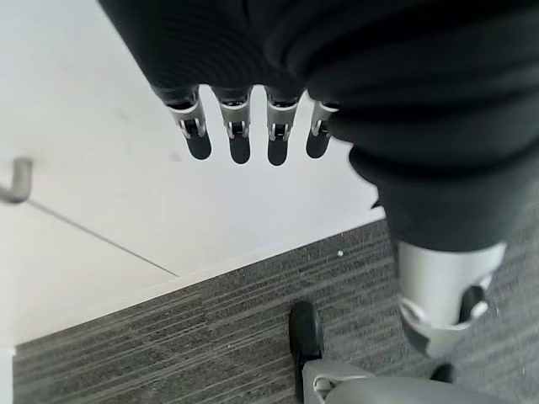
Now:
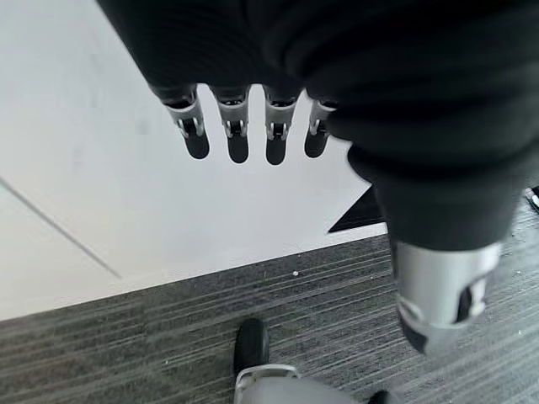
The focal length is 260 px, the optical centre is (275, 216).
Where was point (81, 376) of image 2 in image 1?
[158, 362]
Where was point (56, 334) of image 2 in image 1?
[132, 328]
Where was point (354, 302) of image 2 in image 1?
hidden
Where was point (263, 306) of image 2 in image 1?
[311, 289]
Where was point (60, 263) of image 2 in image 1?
[123, 271]
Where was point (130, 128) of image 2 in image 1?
[156, 151]
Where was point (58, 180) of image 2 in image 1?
[105, 207]
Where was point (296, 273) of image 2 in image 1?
[340, 253]
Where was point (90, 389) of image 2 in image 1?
[168, 373]
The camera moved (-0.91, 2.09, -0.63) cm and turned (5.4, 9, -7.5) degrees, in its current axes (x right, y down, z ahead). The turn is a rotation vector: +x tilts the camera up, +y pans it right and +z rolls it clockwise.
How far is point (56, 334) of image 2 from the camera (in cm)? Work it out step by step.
Same point in image 1: (132, 328)
Lens distortion: small
With the camera's turn undone = (132, 328) rotated by (-5.4, -9, 7.5) degrees = (46, 347)
Disparity in y = 347 - 334 = 13 px
Pixels from centre = 347 - 216 = 131 px
Depth = (focal length × move down - pixels from centre × move ahead) / disparity = (260 × 2.09 - 131 × (-0.63)) / 13 = (543.4 - (-82.53)) / 13 = 625.93 / 13 = 48.1 cm
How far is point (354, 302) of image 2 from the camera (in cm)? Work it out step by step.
Same point in image 1: hidden, so can't triangulate
Depth ≈ 63.0 cm
